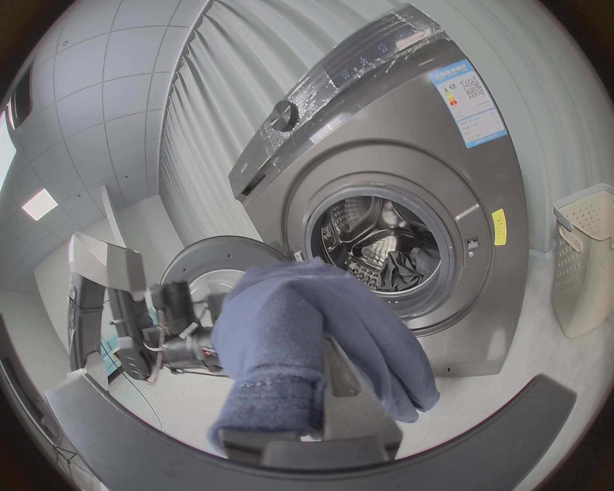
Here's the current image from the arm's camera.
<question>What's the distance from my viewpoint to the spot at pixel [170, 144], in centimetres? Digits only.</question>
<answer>163.2</answer>
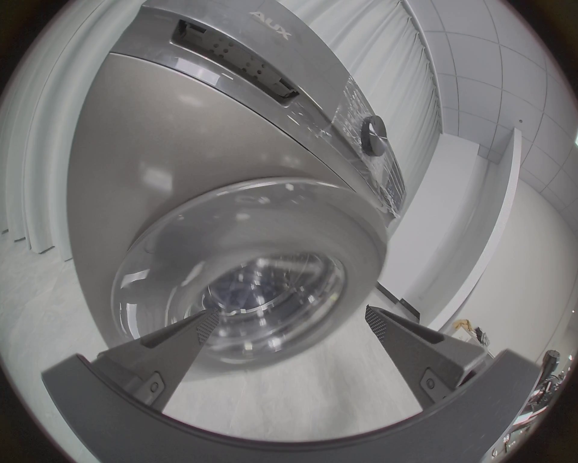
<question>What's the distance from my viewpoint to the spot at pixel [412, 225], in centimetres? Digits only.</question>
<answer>200.5</answer>
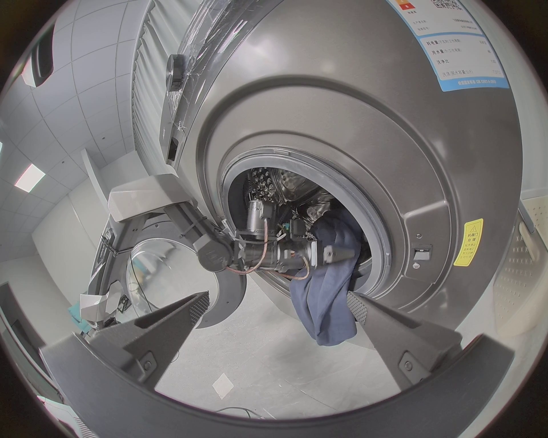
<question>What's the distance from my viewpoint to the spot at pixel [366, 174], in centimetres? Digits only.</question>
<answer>11.1</answer>
